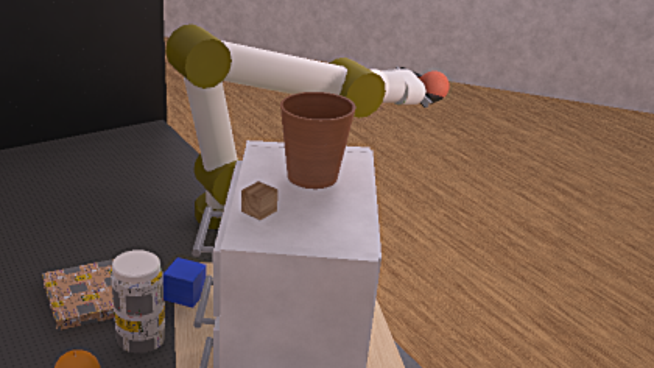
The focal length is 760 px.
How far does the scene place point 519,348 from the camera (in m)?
2.509

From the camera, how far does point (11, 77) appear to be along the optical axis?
67.53 inches

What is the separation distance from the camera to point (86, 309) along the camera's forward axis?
122.3 centimetres

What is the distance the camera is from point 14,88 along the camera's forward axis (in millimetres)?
1730

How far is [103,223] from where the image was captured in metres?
1.508

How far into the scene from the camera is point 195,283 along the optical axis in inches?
50.07

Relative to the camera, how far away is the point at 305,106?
972 millimetres

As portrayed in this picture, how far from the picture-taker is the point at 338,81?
58.28 inches

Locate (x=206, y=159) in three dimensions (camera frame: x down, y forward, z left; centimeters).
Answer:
(-4.8, 147.2, 23.6)

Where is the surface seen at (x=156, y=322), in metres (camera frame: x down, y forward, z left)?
(0.216, 1.154, 0.266)

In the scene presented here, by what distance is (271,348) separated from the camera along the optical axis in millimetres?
875

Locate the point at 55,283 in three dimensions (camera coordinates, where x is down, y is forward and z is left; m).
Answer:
(0.174, 1.280, 0.480)
